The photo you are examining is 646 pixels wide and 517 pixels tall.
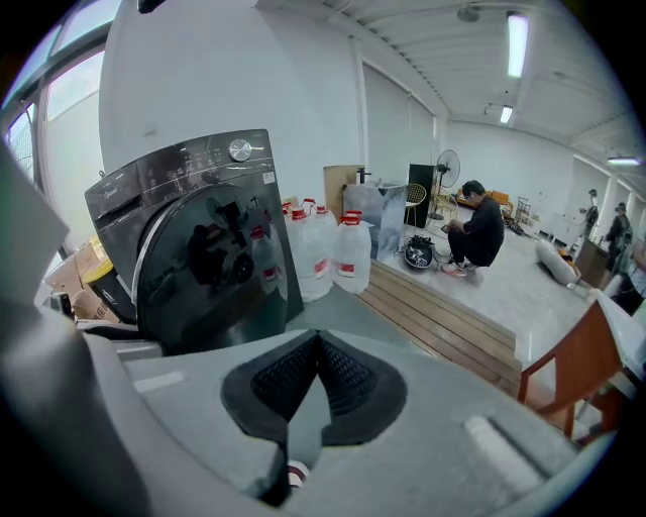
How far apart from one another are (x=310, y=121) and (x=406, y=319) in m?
1.689

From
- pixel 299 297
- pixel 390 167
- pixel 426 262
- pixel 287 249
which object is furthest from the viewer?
pixel 390 167

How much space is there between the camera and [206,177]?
0.319 meters

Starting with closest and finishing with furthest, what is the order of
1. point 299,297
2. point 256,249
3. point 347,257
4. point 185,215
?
point 185,215, point 256,249, point 299,297, point 347,257

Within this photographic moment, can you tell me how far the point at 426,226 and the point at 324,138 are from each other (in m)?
2.207

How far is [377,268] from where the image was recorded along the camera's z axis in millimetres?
1348

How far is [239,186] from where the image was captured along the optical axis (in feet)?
1.264

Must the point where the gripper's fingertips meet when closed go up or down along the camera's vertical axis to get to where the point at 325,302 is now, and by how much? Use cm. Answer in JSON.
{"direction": "down", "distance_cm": 19.6}

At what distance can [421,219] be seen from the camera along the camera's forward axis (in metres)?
2.229

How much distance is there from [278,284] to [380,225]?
1114 millimetres

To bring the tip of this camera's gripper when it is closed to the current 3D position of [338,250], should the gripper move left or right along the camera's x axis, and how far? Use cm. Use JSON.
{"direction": "right", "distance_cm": 11.5}

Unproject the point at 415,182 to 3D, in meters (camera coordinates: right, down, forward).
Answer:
(1.520, -1.224, 2.058)

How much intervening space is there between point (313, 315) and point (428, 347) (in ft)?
2.081

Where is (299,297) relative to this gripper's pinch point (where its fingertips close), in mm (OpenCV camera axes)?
(-97, 138, 627)

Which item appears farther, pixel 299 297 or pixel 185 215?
pixel 299 297

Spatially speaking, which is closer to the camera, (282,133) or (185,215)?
(185,215)

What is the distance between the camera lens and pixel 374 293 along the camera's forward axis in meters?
1.007

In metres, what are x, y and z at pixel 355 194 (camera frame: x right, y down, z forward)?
(0.353, -0.641, 1.429)

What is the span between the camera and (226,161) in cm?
33.5

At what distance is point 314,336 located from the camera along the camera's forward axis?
0.319ft

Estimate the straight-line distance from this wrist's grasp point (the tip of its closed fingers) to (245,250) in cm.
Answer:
44.8

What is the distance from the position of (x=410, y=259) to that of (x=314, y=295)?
120.7 centimetres

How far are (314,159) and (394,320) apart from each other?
56.67 inches

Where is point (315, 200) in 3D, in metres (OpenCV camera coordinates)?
(-0.048, -0.577, 1.449)

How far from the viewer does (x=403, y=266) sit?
151.6 cm

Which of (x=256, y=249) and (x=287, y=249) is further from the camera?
(x=287, y=249)

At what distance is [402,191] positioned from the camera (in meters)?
1.362
